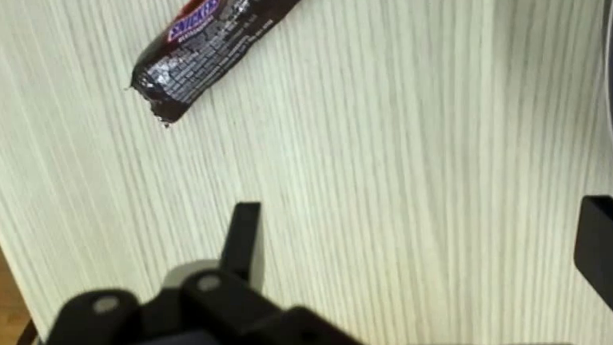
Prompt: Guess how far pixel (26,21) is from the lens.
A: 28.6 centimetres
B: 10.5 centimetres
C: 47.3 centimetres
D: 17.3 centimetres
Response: A

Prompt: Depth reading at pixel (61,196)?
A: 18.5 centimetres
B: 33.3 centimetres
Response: B

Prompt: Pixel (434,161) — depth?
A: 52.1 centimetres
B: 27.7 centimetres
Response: B

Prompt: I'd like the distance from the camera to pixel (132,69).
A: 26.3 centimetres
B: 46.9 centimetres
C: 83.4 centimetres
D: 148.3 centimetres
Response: A

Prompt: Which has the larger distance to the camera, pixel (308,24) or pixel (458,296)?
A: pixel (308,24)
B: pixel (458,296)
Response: B

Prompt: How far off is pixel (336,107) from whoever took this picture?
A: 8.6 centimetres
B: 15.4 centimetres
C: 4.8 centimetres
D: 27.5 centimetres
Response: D

